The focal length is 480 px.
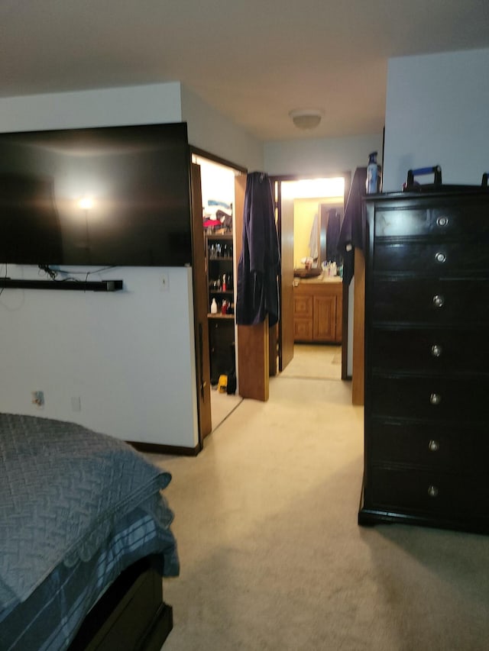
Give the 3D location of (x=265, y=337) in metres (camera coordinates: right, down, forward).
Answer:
(0.19, 0.11, 4.32)

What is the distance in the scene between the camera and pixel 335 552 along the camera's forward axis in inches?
91.4

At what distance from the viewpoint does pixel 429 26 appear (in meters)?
2.12

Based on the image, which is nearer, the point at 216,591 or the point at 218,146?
the point at 216,591

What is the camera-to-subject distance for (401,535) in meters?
2.44

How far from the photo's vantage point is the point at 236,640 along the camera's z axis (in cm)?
183

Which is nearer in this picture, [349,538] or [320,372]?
[349,538]

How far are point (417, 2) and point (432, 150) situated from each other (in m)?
0.81

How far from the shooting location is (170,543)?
1761mm

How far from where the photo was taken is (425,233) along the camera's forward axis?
2244mm

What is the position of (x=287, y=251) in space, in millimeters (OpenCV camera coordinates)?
(473, -811, 5273)

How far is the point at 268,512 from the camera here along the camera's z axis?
267 centimetres

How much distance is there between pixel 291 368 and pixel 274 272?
1.62m

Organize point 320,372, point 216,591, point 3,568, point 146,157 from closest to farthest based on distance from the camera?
point 3,568 → point 216,591 → point 146,157 → point 320,372

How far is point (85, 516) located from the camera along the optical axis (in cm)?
142

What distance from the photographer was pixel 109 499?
5.10 feet

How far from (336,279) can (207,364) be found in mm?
3226

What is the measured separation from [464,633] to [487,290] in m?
1.41

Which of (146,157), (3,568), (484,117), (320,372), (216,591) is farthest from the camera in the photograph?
(320,372)

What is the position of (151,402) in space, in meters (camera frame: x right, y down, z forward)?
(-0.65, 0.54, 3.36)

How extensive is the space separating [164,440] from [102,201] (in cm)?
167

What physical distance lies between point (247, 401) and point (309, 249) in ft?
10.8

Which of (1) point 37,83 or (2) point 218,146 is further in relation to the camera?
(2) point 218,146
